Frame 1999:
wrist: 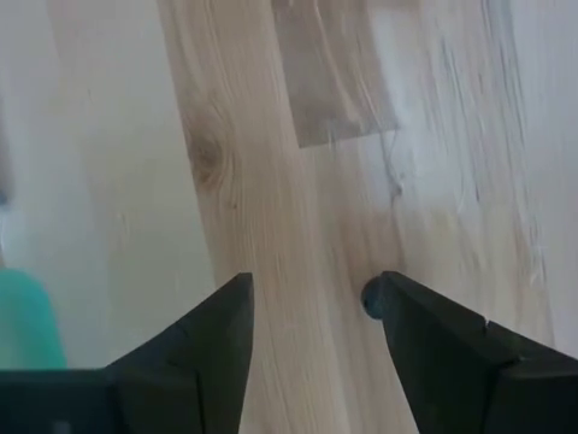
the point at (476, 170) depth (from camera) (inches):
6.0
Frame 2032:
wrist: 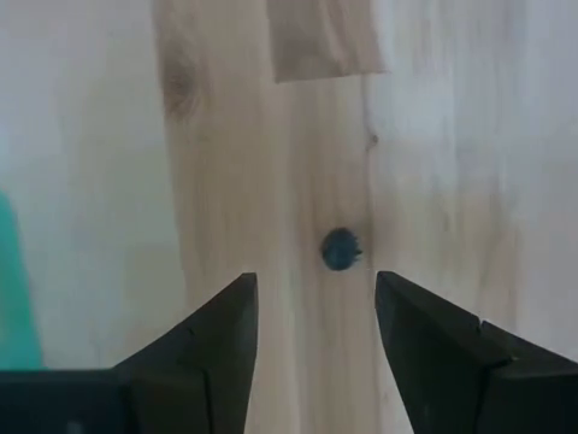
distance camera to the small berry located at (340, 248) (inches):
6.0
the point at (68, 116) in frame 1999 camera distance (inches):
6.1
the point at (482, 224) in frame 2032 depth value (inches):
5.9
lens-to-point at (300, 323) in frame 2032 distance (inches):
6.3
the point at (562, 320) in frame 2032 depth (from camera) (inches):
6.0
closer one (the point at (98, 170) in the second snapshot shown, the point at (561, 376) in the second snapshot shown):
point at (561, 376) in the second snapshot shown
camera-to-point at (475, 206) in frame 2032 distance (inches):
5.8
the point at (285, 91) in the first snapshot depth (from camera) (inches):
6.0
